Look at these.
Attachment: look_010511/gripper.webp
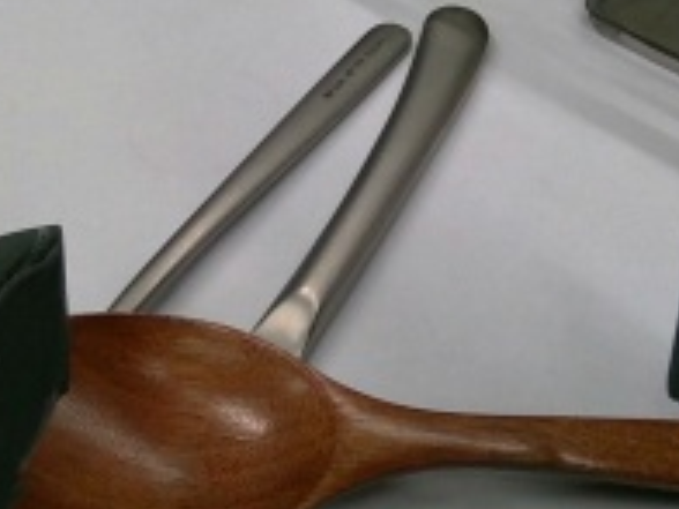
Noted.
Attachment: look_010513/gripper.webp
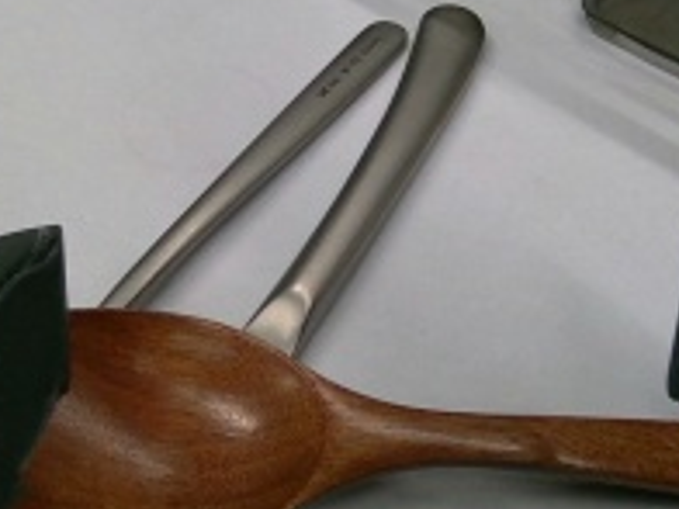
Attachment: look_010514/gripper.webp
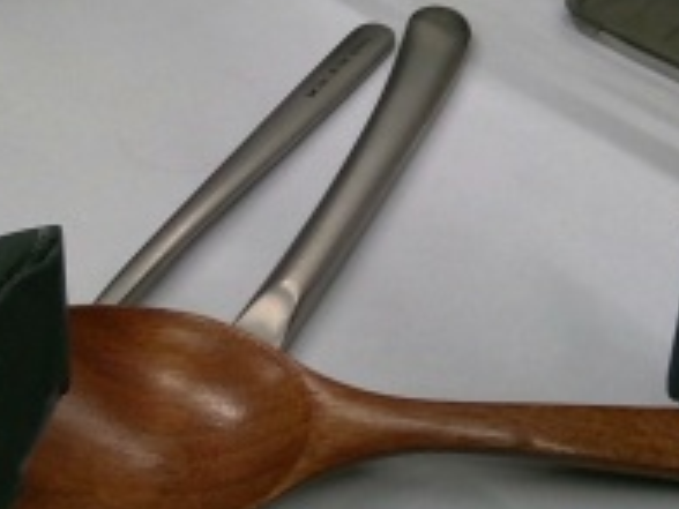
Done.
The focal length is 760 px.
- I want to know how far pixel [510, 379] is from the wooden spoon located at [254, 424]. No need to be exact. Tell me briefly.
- I get 5cm.
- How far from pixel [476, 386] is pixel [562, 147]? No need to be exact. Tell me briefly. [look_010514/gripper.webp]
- Best guess: 7cm.
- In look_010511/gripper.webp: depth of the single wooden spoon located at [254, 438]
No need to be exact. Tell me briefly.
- That's 12cm.
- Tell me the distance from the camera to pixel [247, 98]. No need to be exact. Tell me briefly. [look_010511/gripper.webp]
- About 19cm from the camera.
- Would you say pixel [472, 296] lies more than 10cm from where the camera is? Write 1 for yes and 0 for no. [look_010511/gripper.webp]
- 1
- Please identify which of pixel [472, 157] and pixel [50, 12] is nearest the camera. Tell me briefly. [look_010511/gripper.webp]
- Pixel [472, 157], by the look of it.
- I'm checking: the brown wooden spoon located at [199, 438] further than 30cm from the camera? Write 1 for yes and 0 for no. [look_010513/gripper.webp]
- 0
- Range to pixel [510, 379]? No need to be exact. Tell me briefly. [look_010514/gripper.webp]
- The camera is 14cm from pixel [510, 379].
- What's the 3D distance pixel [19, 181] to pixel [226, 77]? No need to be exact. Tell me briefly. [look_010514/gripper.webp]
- The distance is about 6cm.
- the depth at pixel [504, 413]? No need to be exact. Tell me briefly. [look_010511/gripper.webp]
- Estimated at 14cm.
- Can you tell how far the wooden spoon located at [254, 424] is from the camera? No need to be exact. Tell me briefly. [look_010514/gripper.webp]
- Estimated at 12cm.
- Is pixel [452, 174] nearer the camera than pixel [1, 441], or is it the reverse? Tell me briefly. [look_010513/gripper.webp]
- Going with pixel [1, 441].
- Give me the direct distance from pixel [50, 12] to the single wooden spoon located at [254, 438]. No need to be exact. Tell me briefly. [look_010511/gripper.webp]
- It's about 16cm.
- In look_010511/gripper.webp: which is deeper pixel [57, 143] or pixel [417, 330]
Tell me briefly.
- Pixel [57, 143], it's more distant.
